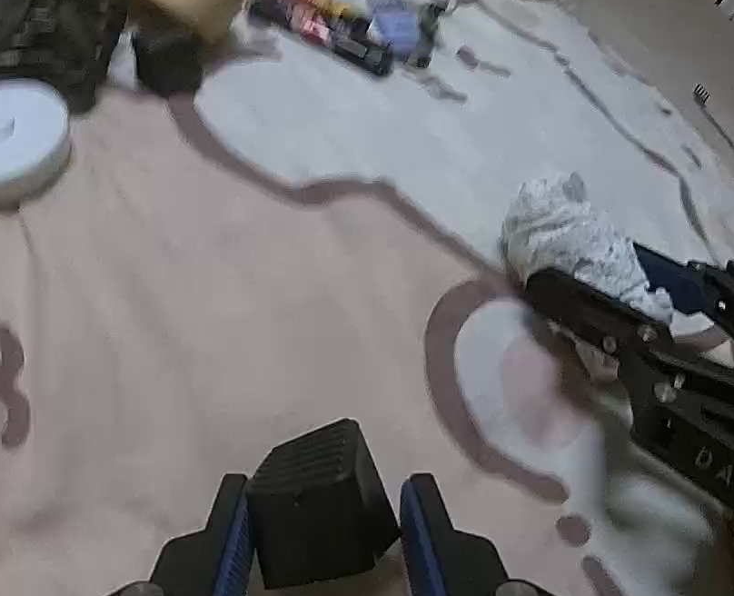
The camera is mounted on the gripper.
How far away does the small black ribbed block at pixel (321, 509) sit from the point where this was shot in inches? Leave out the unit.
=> 4.2
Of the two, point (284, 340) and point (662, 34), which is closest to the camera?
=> point (284, 340)
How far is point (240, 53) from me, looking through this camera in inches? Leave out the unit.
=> 9.5
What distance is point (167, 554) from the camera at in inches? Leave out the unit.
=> 3.4
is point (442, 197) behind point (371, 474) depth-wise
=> Yes.
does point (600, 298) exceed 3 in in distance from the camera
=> Yes.
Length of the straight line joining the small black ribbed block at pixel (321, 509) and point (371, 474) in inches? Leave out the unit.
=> 0.7
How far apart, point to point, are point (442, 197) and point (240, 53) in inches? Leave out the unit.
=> 4.6
